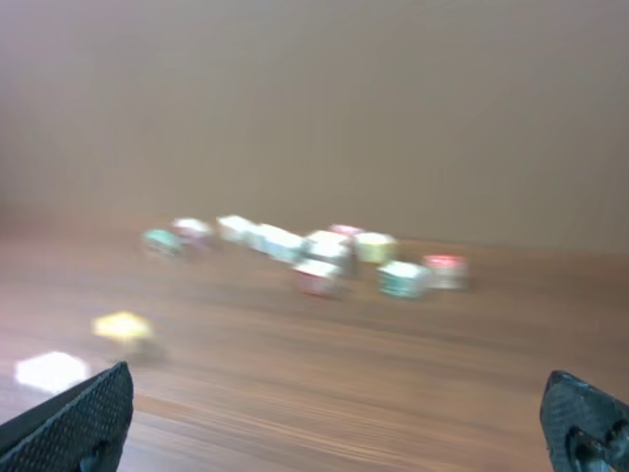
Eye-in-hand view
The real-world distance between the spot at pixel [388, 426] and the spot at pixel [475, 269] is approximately 27.2 centimeters.
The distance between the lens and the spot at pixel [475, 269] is 52.2 centimeters.
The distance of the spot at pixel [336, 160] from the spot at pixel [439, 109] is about 16.1 centimeters.
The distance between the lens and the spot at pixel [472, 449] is 29.1 centimeters.
